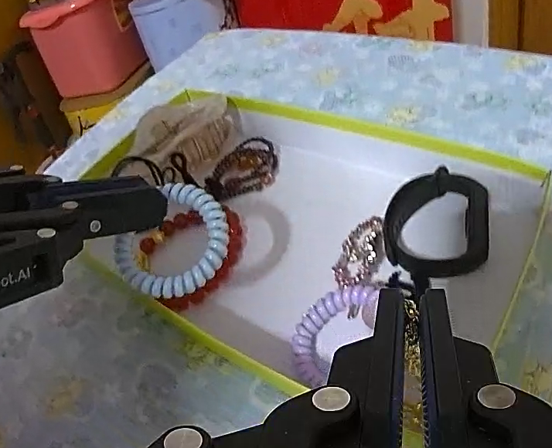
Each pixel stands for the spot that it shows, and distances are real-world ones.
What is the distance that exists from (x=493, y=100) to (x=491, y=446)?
0.30 metres

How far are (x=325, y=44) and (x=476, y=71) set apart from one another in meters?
0.15

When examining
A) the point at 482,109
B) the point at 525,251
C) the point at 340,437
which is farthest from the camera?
the point at 482,109

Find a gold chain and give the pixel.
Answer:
[412, 347]

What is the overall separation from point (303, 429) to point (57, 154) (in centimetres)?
102.2

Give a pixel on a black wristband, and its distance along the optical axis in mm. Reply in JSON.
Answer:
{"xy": [472, 222], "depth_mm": 219}

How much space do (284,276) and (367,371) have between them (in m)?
0.16

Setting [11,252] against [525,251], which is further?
[525,251]

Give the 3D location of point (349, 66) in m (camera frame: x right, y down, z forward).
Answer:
(0.060, -0.134, 0.389)

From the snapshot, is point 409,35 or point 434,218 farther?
point 409,35

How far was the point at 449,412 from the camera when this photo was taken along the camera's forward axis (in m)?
0.07

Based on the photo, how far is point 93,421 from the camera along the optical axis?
22.2 cm

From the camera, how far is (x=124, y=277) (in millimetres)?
201

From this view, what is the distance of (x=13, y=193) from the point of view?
0.19 metres

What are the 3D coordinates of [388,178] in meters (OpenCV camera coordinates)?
(0.067, -0.028, 0.279)

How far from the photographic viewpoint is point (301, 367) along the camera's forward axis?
20.9 centimetres

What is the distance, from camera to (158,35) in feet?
2.66

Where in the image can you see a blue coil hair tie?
(213,238)

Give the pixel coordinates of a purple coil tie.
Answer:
(318, 324)

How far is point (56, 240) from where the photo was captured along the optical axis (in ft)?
0.49

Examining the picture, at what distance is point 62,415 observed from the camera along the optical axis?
22.9 centimetres
